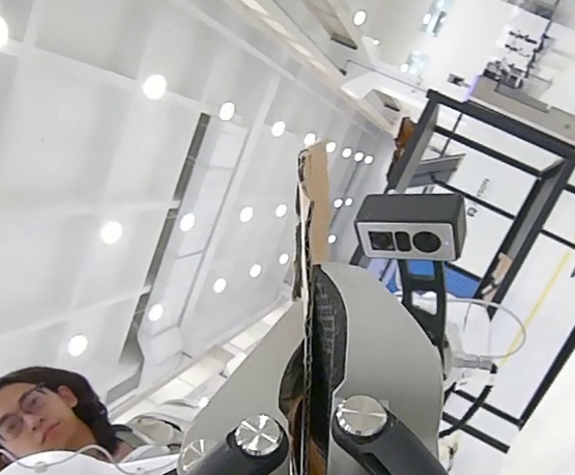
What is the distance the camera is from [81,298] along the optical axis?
466.5 centimetres

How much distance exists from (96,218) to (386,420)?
4759 mm

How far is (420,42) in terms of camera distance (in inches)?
239.80

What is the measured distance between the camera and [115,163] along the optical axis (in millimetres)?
4516

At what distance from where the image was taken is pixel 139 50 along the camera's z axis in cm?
439.1

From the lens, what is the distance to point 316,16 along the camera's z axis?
234.33 inches

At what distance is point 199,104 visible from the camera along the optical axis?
5.10 meters

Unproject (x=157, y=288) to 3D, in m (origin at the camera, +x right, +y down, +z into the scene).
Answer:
(-1.475, 0.599, 5.475)

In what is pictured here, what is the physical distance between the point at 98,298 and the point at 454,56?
184.05 inches

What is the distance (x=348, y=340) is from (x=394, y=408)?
1.7 centimetres

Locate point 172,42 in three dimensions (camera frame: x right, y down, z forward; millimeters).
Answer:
(-1064, -1671, 4649)

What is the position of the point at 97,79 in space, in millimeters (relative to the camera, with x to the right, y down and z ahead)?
(-1518, -1191, 4129)

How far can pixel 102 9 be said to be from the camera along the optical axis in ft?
13.13

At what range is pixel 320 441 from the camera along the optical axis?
10.9 cm

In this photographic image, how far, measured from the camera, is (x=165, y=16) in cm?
451.2
